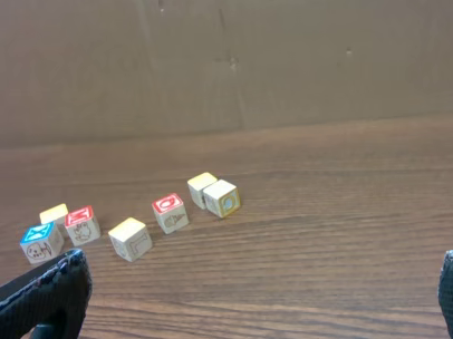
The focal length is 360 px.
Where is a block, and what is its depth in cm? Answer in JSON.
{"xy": [129, 238], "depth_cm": 37.6}
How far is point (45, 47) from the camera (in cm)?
67.0
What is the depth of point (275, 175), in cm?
49.5
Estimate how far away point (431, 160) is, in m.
0.461
